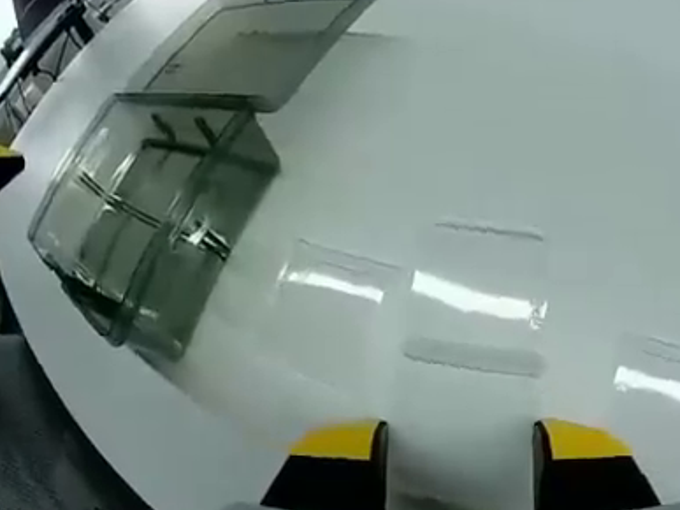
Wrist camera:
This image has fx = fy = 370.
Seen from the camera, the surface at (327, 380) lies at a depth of 13.8 cm.
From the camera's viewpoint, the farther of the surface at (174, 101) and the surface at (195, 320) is the surface at (174, 101).
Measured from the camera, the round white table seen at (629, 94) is 15.0 cm away.
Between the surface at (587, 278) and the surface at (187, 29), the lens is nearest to the surface at (587, 278).
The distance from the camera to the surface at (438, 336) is 13.1 cm.
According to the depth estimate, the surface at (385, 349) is 13.6 cm from the camera.
